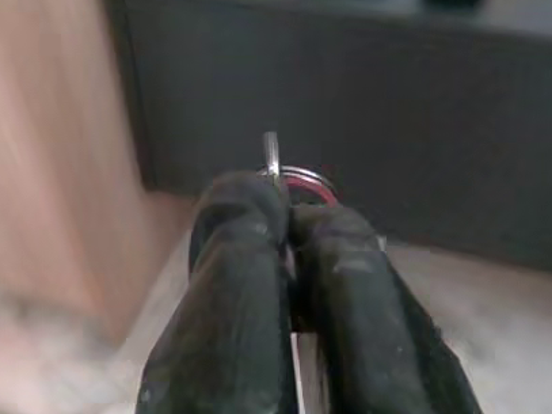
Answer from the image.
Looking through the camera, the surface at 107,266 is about 0.798 m away.
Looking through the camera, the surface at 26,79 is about 0.544 m away.
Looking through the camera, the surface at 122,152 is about 0.770 m away.
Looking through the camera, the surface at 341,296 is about 0.066 m away.
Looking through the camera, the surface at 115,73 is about 0.707 m away.
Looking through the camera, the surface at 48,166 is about 0.614 m away.
